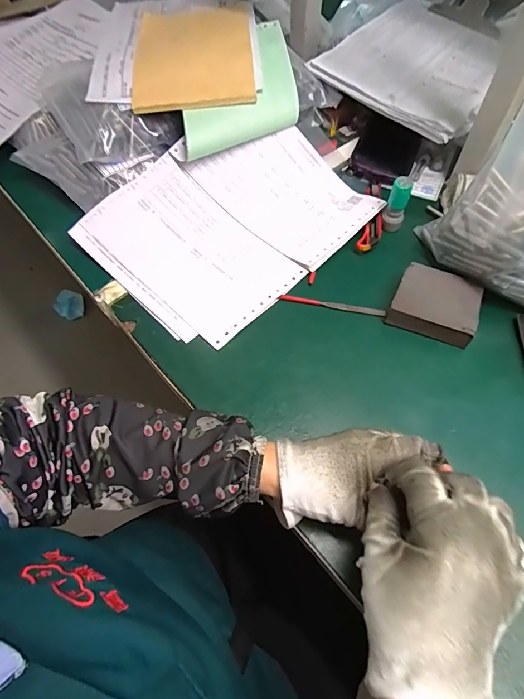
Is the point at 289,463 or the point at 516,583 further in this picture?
the point at 289,463

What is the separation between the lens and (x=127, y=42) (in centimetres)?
52.6

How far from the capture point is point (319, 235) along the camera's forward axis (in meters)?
0.460

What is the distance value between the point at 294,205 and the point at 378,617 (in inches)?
17.17

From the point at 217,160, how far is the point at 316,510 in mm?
424

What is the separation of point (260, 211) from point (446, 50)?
403mm

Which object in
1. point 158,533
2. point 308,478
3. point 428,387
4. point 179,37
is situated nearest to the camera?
point 308,478

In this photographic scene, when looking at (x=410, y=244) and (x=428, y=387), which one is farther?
(x=410, y=244)

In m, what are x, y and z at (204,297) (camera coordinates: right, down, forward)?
(-0.062, -0.056, 0.427)

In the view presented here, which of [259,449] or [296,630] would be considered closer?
[259,449]

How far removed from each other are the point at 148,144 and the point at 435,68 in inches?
16.51

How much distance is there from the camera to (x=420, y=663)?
182 mm

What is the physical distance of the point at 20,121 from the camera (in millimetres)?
558

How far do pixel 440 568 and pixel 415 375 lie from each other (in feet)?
0.703

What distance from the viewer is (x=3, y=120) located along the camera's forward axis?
570 mm

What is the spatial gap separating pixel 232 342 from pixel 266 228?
6.47 inches

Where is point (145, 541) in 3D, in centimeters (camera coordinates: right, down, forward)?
(-12.5, 20.6, 42.1)

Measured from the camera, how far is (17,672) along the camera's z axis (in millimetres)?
161

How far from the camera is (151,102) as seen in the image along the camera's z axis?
0.468m

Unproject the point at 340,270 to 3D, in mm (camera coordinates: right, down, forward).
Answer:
(89, -89, 445)

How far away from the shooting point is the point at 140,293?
0.430 metres

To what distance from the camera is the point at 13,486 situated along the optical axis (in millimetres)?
252

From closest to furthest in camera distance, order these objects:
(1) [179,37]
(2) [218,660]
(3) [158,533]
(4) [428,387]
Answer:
(2) [218,660], (4) [428,387], (3) [158,533], (1) [179,37]
